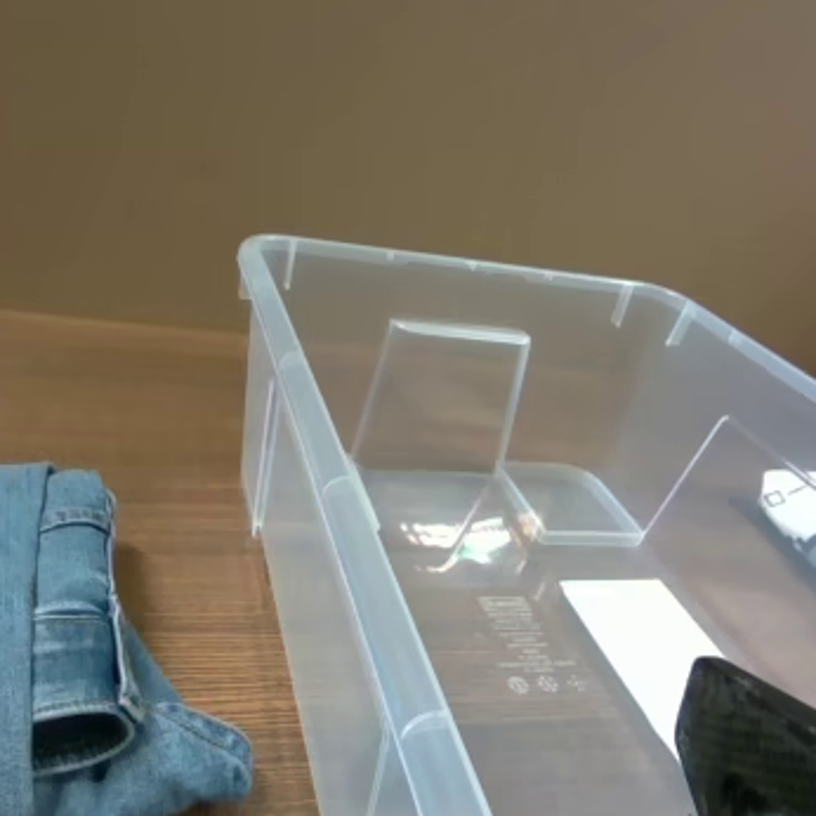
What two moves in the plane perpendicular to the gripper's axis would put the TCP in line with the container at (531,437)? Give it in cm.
13.7 centimetres right, 15.2 centimetres down

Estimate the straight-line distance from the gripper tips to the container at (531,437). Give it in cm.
42.0 centimetres

